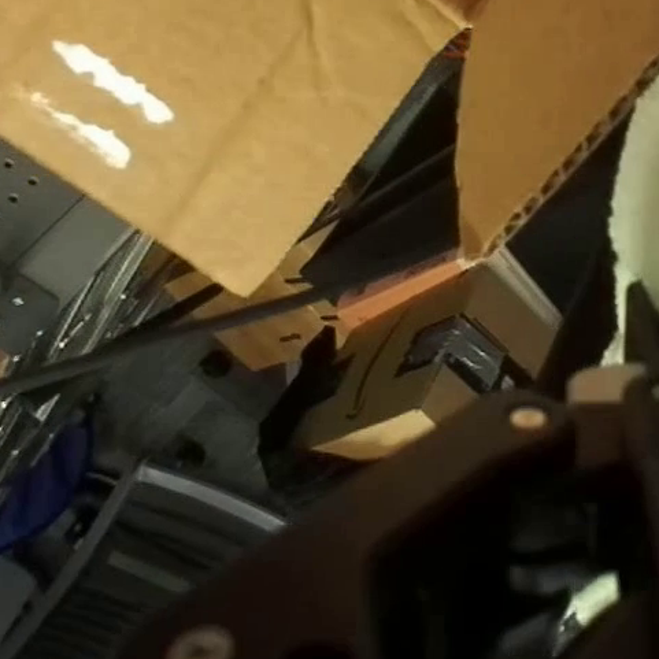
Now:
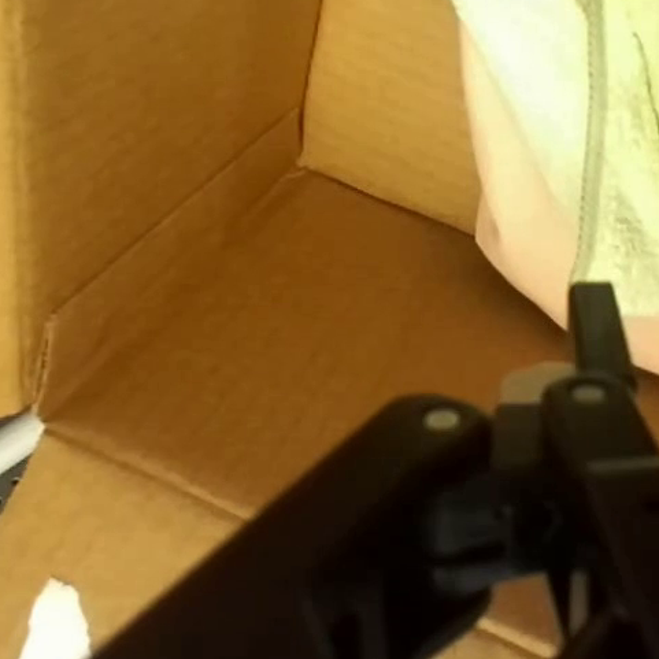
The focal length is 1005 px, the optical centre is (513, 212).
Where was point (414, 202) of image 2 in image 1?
out of view
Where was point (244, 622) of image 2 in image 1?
on the gripper
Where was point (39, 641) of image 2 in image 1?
out of view
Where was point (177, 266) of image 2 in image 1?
out of view
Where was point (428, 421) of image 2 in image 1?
on the gripper
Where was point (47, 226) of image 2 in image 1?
out of view
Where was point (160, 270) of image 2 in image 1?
out of view
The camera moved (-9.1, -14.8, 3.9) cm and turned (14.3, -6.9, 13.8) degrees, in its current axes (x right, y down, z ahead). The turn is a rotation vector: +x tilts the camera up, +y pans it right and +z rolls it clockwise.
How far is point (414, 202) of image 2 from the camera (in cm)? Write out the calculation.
Same point in image 1: out of view, so can't triangulate
Depth ≈ 42.3 cm
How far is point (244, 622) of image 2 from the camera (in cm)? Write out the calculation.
Same point in image 1: it moves with the camera, so can't triangulate
Depth ≈ 8.7 cm
